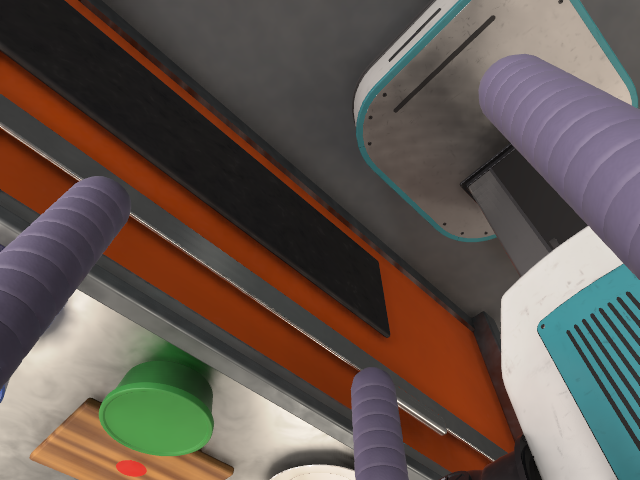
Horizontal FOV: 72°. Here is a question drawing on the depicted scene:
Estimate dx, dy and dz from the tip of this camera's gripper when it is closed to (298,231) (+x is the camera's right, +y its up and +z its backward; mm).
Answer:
(-51, 19, -880)

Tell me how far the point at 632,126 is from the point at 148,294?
0.504m

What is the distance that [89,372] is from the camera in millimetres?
552

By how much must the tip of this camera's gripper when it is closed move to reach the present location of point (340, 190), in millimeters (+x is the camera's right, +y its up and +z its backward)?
(60, 148, -1180)

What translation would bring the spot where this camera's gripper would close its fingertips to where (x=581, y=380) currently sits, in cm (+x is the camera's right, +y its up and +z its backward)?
(20.9, -11.4, -21.3)

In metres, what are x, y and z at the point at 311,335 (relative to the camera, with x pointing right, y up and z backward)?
(-0.016, -0.175, -0.807)

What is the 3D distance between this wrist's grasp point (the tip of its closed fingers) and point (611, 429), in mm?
305

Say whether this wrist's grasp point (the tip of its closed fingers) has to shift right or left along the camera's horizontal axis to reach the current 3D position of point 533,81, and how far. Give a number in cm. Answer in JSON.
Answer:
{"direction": "right", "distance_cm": 4.0}

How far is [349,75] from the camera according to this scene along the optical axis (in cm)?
113.8

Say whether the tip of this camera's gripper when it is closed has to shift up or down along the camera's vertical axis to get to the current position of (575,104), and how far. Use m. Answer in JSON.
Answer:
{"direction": "up", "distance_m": 0.021}

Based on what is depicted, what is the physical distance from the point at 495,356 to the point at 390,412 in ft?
4.617

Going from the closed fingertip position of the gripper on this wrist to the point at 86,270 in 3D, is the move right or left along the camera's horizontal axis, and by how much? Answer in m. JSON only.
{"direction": "left", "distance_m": 0.057}

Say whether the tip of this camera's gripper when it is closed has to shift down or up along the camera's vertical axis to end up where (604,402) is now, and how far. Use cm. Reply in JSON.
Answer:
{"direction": "down", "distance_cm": 12.3}

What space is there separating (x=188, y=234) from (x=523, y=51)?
2.374 ft

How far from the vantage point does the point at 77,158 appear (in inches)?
25.89

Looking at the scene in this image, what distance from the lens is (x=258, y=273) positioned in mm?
835

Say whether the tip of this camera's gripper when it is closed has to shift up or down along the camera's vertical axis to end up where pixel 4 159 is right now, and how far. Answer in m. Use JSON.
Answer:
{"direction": "up", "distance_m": 0.105}

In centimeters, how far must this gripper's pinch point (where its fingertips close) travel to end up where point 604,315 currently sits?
33.0

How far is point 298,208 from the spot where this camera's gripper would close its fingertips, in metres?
0.965

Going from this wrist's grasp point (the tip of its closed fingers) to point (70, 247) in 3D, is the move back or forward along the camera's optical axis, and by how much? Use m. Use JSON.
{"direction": "back", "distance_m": 0.040}
